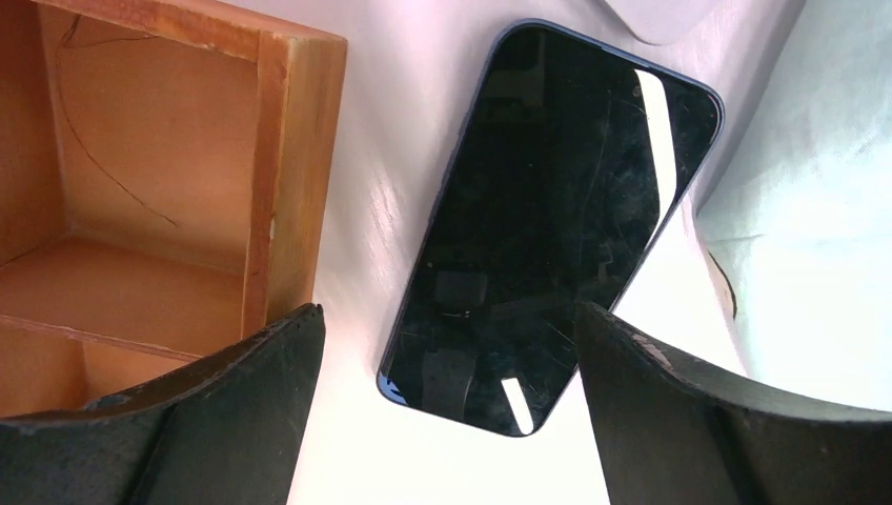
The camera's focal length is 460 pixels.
**Question:** If the wrist turned the camera toward the phone, would it be turning left or right?
**Answer:** right

**Question:** Which thirds line could the phone reach without crossing the centre of the frame: right or left?
**Answer:** right

